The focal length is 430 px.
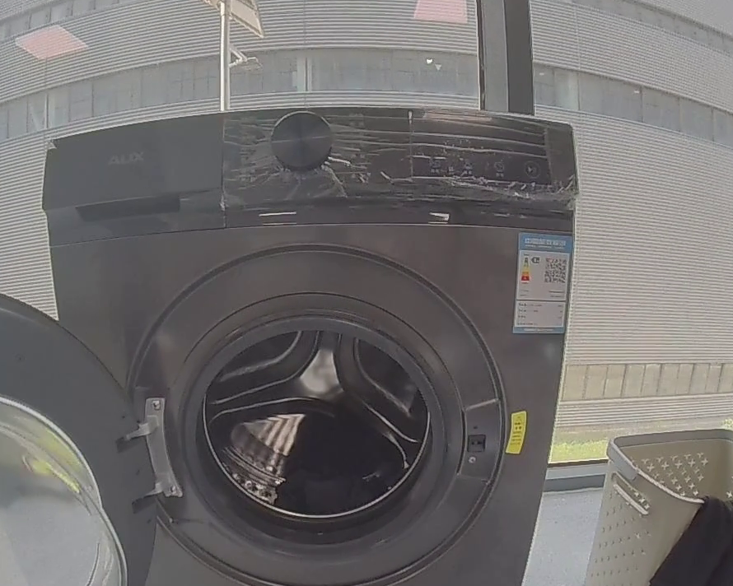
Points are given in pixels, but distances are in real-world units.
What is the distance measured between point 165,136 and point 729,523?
3.058 feet

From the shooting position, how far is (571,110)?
1086mm

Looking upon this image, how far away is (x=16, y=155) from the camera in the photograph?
101.7 centimetres

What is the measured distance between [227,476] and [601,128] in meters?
1.243

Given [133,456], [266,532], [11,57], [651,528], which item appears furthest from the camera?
[11,57]

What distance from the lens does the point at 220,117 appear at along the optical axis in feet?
1.423

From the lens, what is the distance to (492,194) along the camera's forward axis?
0.445 m

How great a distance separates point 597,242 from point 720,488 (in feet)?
2.345

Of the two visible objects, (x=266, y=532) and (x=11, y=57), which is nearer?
(x=266, y=532)

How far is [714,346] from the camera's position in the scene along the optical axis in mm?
1223

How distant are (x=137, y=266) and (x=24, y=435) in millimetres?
211

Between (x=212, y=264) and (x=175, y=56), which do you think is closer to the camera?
(x=212, y=264)

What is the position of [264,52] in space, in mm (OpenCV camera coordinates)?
(-247, -619, 1030)

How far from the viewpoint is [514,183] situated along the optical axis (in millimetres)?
444

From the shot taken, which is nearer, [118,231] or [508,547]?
[118,231]

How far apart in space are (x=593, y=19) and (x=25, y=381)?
1453 millimetres

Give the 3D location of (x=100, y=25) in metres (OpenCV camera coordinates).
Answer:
(-0.709, -0.777, 1.001)

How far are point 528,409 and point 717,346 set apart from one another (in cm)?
125.4

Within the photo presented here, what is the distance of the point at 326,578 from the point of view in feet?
1.600

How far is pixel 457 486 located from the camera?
1.606 ft

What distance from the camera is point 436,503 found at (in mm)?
489

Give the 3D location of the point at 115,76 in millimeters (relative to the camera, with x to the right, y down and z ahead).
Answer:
(-652, -610, 1015)

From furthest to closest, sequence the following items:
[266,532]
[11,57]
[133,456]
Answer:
[11,57], [266,532], [133,456]
